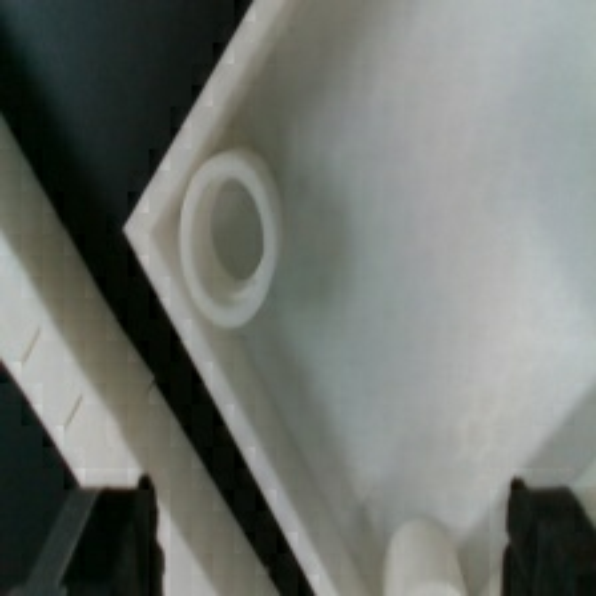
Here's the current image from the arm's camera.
What's the z-distance of pixel 51,373 from the camera? In cm, please. Roughly is fine. Write numbers in words.
Fifteen centimetres.

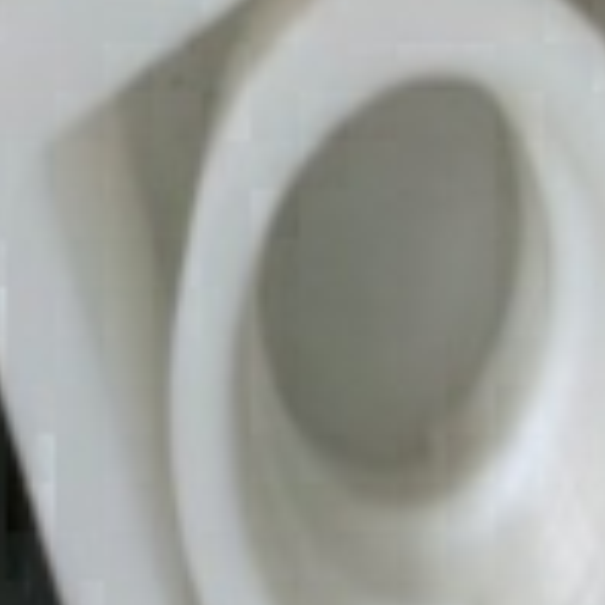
What's the z-distance of pixel 76,577 from the camera? In cm, please. Roughly is fine. Write numbers in words.
Nine centimetres.

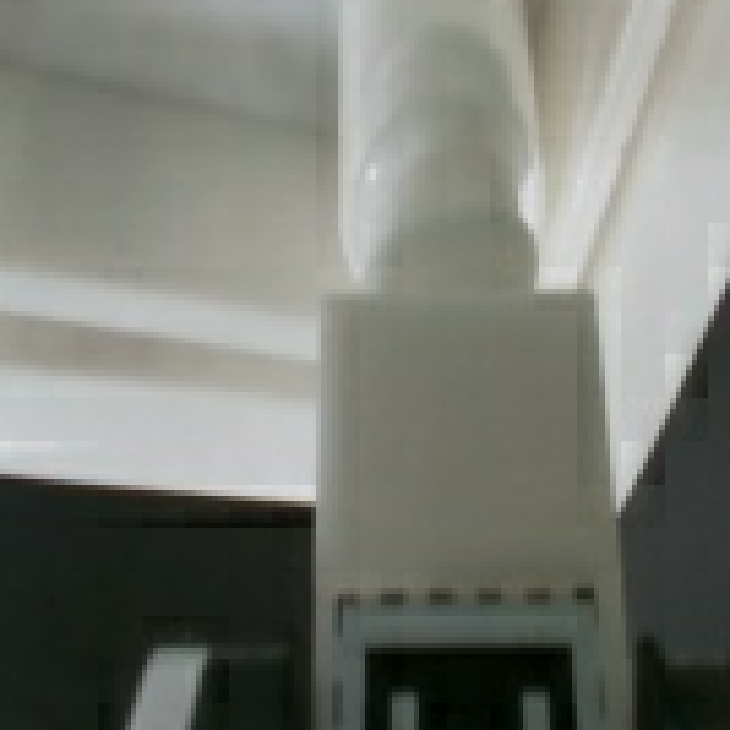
What's the z-distance of pixel 700,356 from the camera? In cm, please. Roughly is fine. Write numbers in words.
Twenty centimetres.

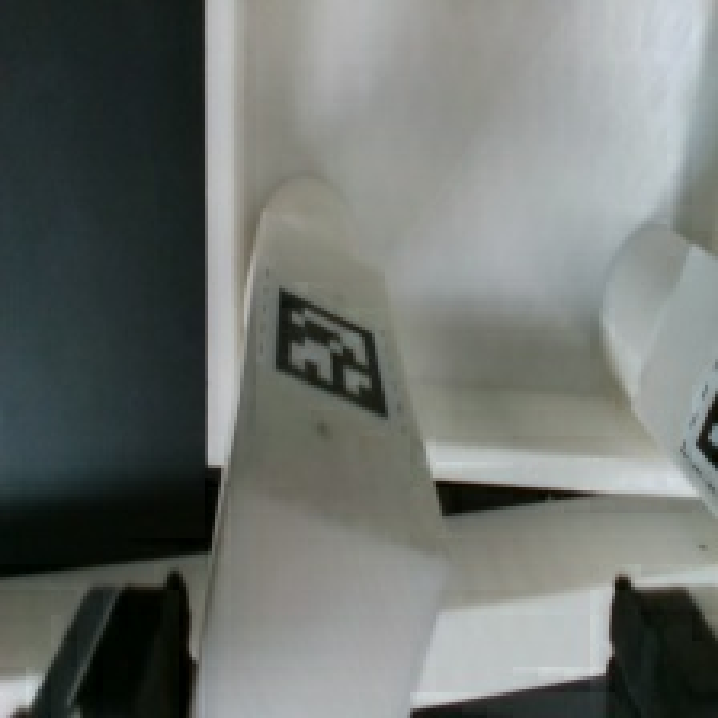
What's the z-distance of pixel 293,286 from the camera? In cm, please. Roughly is fine. Write numbers in words.
Ten centimetres.

